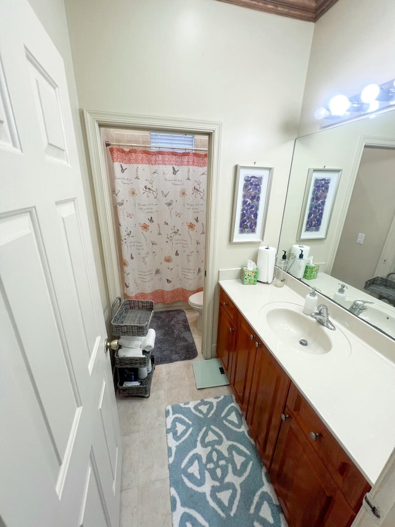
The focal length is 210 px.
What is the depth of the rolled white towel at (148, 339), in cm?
155.2
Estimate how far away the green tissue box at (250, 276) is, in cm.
165.7
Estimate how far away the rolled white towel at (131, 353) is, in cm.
152.3
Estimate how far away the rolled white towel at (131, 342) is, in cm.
154.0
